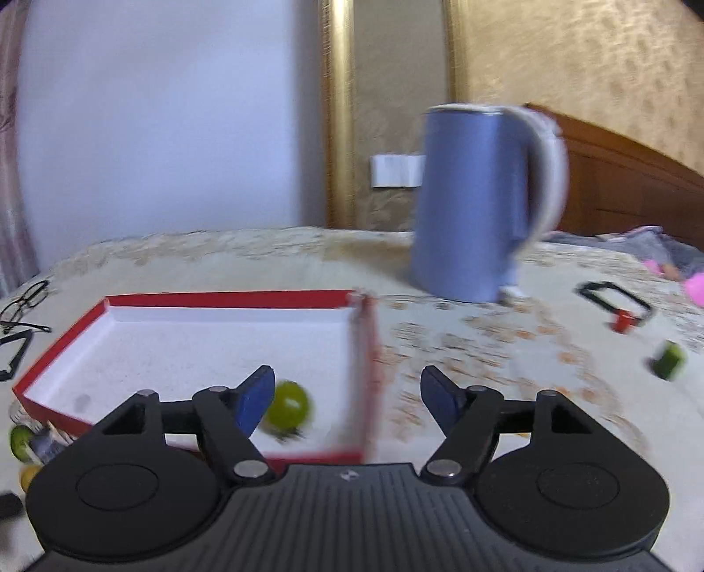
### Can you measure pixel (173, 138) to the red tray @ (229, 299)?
0.783m

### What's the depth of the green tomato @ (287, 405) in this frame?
0.195m

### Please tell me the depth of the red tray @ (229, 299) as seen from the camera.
0.320m

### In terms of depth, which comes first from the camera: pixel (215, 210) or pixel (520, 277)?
pixel (520, 277)

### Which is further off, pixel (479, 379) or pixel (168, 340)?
pixel (168, 340)

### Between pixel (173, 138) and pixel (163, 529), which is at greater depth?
pixel (173, 138)

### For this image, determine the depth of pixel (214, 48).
0.703m

